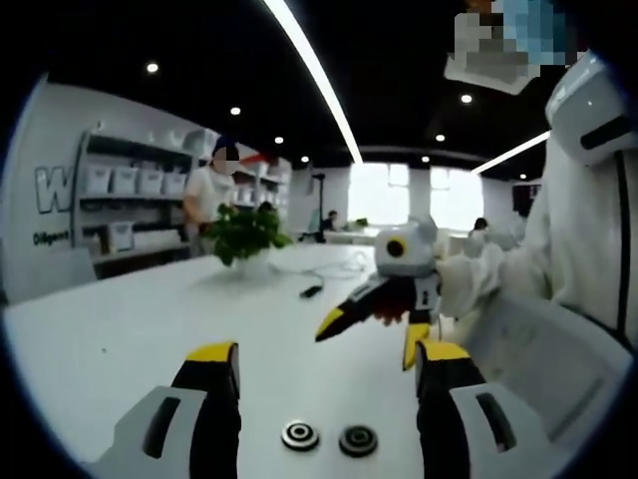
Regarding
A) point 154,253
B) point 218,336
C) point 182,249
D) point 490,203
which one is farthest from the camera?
point 490,203

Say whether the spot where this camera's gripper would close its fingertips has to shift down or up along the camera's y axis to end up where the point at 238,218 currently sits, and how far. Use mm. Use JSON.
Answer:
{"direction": "up", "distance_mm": 163}

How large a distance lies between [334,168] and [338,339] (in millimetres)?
5373

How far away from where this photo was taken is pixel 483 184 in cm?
435.1

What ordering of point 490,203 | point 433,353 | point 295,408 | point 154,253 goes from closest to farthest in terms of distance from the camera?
point 433,353 < point 295,408 < point 154,253 < point 490,203

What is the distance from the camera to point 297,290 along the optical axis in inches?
28.13

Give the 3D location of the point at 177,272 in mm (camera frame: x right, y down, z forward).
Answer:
(-681, 129, 817)

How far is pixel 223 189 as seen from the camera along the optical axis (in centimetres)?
153.8

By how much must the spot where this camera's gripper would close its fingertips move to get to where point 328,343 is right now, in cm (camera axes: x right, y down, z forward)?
(0.6, 14.3, 28.7)

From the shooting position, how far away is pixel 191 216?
131.5 centimetres

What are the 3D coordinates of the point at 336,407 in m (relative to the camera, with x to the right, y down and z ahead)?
(0.017, 0.224, 0.230)

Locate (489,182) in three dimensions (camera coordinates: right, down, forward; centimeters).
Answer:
(451.9, -172.1, 428.9)

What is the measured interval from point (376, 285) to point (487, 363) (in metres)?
0.214

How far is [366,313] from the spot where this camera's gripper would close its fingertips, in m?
0.151

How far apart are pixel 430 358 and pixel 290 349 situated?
347 mm

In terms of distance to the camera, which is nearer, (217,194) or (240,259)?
(240,259)

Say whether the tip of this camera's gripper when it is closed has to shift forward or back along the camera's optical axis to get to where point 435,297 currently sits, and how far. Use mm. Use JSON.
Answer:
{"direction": "forward", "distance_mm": 107}

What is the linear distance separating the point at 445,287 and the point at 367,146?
4.759 meters

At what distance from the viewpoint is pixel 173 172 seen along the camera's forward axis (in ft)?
7.125

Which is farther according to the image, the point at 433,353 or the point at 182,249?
the point at 182,249

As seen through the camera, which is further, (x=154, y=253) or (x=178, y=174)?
(x=154, y=253)

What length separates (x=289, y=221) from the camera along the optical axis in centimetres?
534.6

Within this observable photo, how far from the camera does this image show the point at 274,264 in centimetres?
108.0

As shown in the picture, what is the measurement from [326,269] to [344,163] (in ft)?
15.798

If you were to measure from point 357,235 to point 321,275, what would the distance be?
8.141 feet

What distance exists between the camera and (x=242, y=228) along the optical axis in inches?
28.93

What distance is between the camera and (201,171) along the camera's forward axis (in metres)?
1.383
